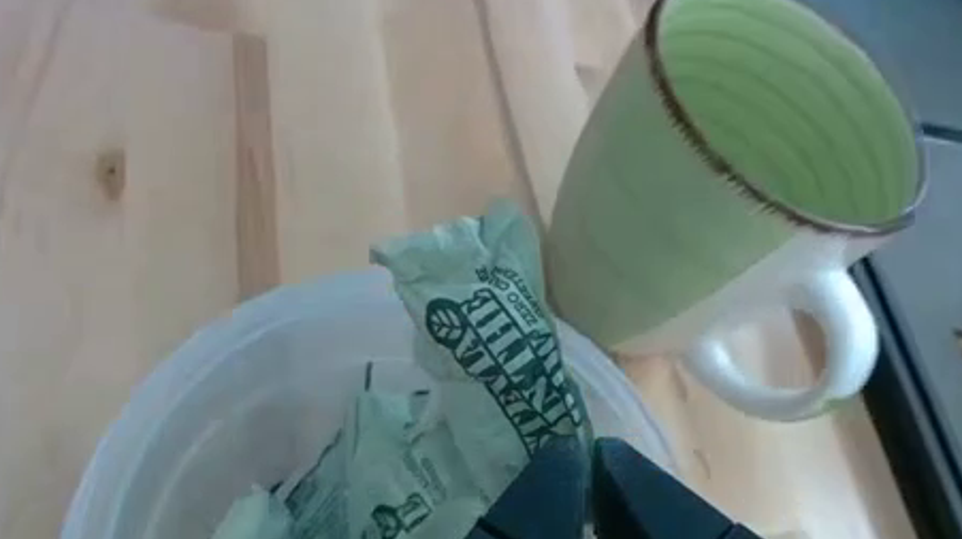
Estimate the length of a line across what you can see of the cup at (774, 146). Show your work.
Physical size ≈ 10.6 cm
Opposite edges: (680, 351), (831, 24)
Size in pixels = √((831 - 680)² + (351 - 24)²) = 360 px
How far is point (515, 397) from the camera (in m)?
0.120
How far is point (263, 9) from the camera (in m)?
0.262
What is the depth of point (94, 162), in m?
0.211
